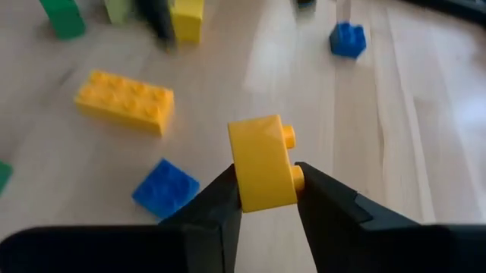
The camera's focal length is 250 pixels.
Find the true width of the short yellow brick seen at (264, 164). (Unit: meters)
about 0.019 m
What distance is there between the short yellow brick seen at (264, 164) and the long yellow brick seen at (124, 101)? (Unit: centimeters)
about 13.8 cm
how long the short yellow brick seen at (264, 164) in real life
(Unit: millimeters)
about 32 mm
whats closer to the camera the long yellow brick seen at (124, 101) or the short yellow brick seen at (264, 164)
the short yellow brick
